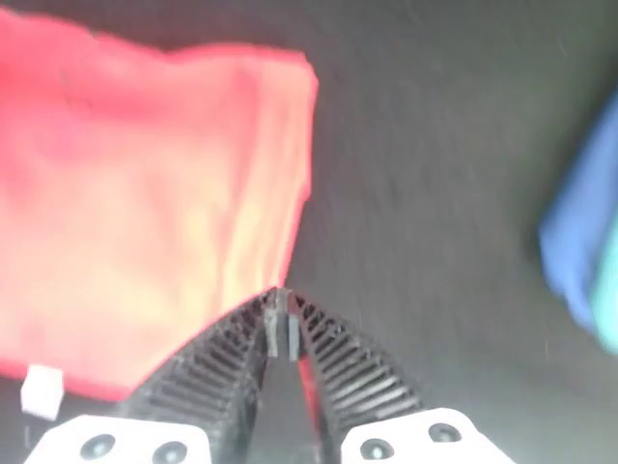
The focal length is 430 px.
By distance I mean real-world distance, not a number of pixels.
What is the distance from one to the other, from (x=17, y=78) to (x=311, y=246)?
0.143 meters

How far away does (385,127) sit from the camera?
0.194 metres

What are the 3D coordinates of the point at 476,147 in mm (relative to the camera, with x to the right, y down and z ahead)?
(71, -38, 197)

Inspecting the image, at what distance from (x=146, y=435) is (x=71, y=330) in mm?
147

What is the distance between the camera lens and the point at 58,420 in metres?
0.202

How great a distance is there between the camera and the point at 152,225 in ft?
0.623

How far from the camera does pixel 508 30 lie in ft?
0.633

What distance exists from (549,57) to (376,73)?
0.257 ft

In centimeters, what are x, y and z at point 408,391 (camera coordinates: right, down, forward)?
(1.8, 3.2, 8.8)

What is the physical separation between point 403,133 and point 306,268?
0.074 metres

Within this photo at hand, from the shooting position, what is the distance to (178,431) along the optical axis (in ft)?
0.243

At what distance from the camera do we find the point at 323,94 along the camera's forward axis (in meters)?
0.192

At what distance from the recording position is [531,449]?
0.212 meters

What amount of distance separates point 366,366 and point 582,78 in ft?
0.584

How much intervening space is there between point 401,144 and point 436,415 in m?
0.137

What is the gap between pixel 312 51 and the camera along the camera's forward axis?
0.190m

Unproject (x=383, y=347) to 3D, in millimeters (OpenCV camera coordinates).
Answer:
(30, 54, 204)

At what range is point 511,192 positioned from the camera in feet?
0.654
